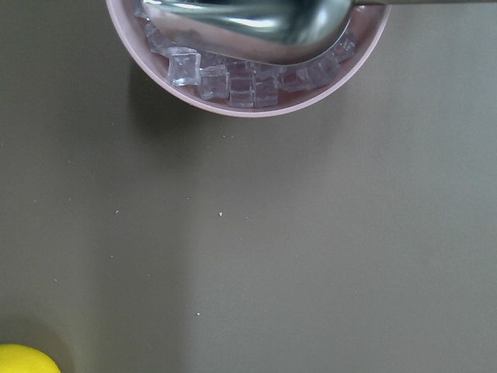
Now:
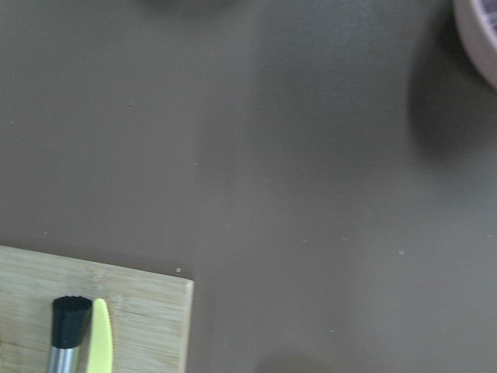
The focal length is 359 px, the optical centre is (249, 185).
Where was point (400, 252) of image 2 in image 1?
[117, 212]
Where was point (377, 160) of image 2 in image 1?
[101, 131]
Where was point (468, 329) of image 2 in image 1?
[170, 275]
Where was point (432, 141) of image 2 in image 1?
[147, 117]
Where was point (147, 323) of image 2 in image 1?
out of view
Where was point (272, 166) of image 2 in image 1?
[5, 131]
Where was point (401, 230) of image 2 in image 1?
[119, 193]
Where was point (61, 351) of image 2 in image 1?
out of view
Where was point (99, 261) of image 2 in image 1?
out of view
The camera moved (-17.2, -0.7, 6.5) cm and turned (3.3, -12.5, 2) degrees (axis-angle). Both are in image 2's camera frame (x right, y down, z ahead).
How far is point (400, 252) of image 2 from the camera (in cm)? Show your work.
Same point in image 1: (117, 212)
Lens distortion: small
Corrected for the turn = (117, 212) rotated by (-3.3, 12.5, -2) degrees = (201, 234)
Disparity in x = 201 - 400 = -199 px
Pixels from centre = 201 - 249 = -48 px
Depth = (focal length * move right - pixels from centre * move ahead) / disparity = (359 * (-17.2) - (-48) * 6.5) / (-199) = (-6174.8 - (-312)) / (-199) = -5862.8 / (-199) = 29.5 cm
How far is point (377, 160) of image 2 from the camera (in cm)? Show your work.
Same point in image 1: (101, 131)
Lens distortion: small
Corrected for the turn = (101, 131) rotated by (-3.3, 12.5, -2) degrees = (186, 158)
Disparity in x = 186 - 377 = -191 px
Pixels from centre = 186 - 249 = -63 px
Depth = (focal length * move right - pixels from centre * move ahead) / disparity = (359 * (-17.2) - (-63) * 6.5) / (-191) = (-6174.8 - (-409.5)) / (-191) = -5765.3 / (-191) = 30.2 cm
